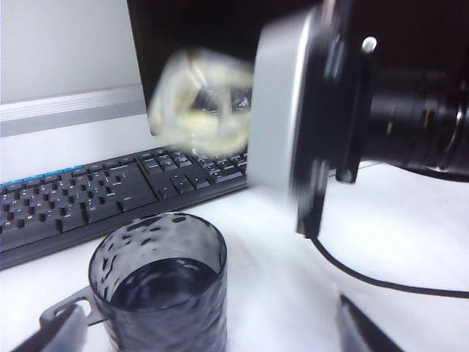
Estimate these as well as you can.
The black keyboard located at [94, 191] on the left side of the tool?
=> yes
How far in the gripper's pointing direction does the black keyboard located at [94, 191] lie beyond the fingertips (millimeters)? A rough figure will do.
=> About 252 millimetres.
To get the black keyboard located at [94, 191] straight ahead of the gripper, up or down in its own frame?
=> Down.
